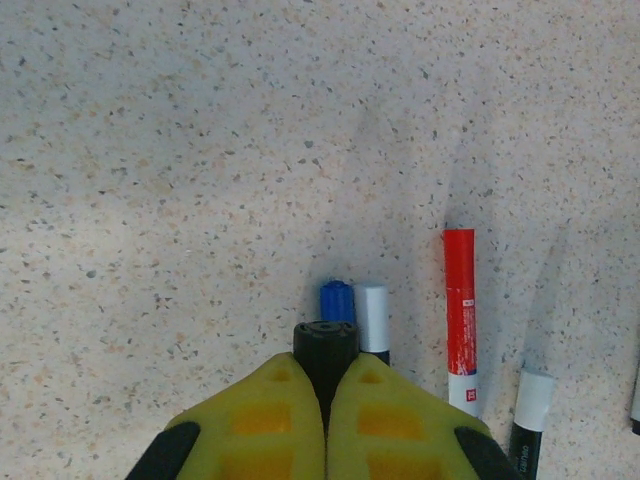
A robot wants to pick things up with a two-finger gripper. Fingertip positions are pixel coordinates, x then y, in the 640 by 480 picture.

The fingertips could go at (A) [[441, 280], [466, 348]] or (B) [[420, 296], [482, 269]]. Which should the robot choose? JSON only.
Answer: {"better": "B", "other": "too_narrow"}

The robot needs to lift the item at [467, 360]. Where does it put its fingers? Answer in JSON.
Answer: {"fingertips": [[426, 319], [480, 314]]}

